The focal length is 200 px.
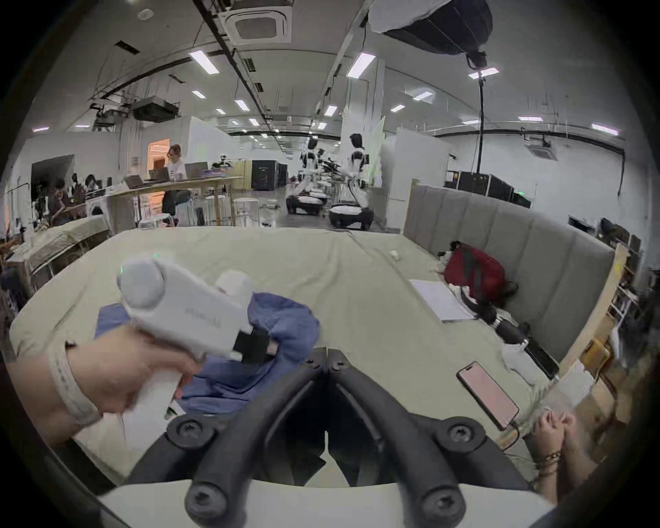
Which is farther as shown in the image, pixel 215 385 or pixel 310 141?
pixel 310 141

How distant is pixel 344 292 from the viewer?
54.3 centimetres

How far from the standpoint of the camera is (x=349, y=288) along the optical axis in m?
0.566

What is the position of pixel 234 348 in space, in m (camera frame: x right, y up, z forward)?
(-0.103, -0.090, 0.182)

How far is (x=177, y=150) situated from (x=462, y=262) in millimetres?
3297

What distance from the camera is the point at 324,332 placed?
15.61 inches

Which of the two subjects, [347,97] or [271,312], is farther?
[347,97]

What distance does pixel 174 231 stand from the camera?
0.895 m

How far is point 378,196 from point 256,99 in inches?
251.35

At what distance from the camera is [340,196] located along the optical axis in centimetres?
385.4

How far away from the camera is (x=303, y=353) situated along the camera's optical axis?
0.296m

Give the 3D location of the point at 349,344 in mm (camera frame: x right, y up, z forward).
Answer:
(39, -161, 373)

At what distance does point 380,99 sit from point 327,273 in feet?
21.340

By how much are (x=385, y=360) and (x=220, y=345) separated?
0.977 ft

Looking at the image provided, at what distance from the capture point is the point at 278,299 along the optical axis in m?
0.443

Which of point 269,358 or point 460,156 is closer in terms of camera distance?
point 269,358

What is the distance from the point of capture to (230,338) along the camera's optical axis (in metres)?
0.176

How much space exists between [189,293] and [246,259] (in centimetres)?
56.7

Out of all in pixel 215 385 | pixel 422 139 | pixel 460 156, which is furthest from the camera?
pixel 460 156

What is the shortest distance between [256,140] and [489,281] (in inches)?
356.16

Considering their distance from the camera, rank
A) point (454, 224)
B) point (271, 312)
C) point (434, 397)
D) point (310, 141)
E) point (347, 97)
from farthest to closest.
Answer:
point (347, 97)
point (310, 141)
point (454, 224)
point (271, 312)
point (434, 397)

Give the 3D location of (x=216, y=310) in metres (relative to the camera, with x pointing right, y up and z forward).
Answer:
(-0.109, -0.044, 0.163)

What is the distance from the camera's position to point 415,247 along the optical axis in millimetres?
992
